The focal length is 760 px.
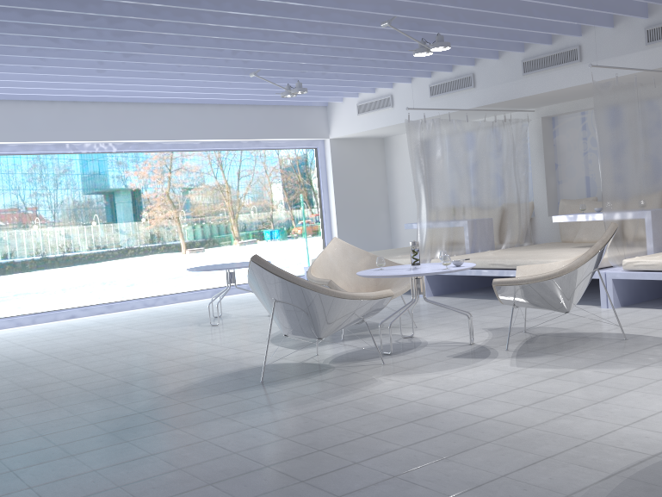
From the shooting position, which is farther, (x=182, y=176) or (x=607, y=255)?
(x=182, y=176)

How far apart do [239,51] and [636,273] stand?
13.1ft

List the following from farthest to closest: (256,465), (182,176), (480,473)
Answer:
(182,176) → (256,465) → (480,473)

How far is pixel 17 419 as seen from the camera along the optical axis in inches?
163

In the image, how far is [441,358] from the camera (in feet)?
15.6

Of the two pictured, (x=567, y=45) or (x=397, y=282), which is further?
(x=567, y=45)

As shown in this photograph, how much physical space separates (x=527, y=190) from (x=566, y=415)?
19.6 ft

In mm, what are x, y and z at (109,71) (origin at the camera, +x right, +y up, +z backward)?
(-2149, 1715, -7454)

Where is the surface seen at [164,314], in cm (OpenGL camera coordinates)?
(-182, -72, -839)

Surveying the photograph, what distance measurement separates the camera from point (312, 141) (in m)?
10.7

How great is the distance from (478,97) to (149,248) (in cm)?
526

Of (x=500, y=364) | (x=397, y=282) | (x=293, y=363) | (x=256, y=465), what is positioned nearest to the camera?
(x=256, y=465)

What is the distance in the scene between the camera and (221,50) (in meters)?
6.99

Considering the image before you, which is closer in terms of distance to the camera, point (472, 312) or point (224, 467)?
point (224, 467)

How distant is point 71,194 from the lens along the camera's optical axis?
10.4 metres

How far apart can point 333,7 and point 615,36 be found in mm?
2996

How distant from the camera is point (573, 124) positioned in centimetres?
887

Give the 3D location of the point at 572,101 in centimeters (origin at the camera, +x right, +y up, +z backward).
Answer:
(275, 167, -862)

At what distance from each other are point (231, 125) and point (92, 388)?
5.61 meters

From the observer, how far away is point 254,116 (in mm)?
10044

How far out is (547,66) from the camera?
7.63 m

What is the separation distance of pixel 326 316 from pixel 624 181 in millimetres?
3234

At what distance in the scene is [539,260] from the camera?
6724 millimetres
